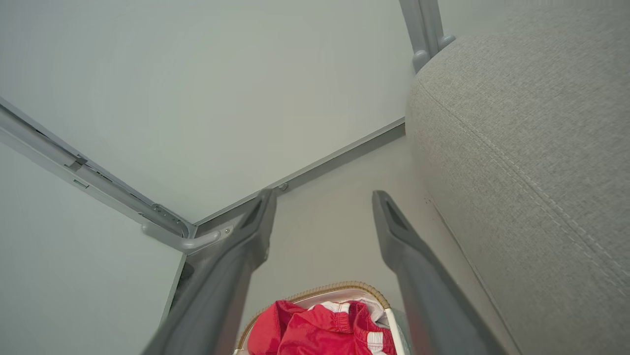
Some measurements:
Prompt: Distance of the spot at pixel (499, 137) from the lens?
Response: About 23.0 cm.

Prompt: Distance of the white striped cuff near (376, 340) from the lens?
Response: About 34.0 cm.

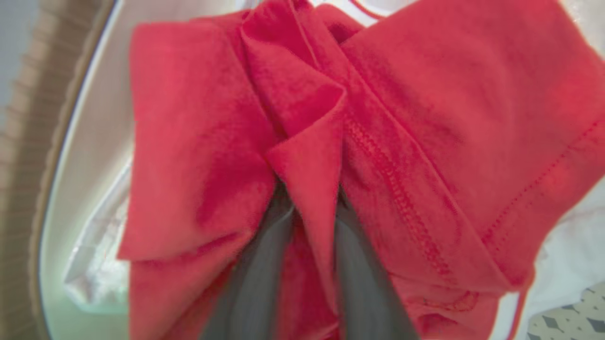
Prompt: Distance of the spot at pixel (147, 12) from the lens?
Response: About 19.1 cm.

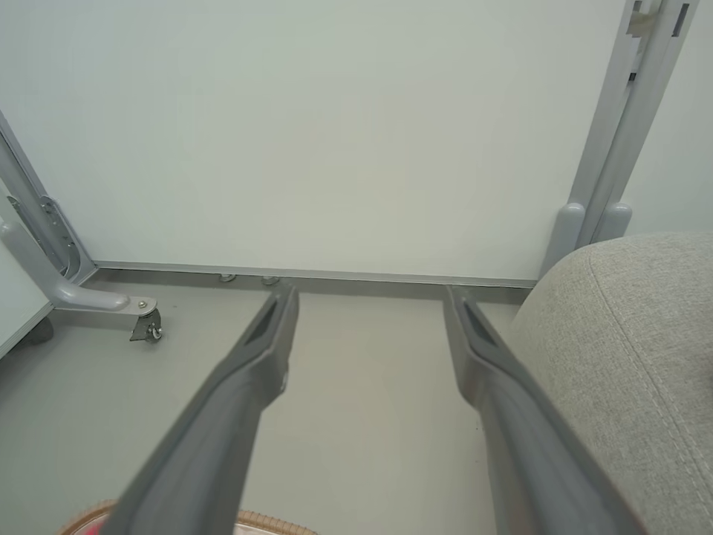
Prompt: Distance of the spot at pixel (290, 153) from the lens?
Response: About 58.6 cm.

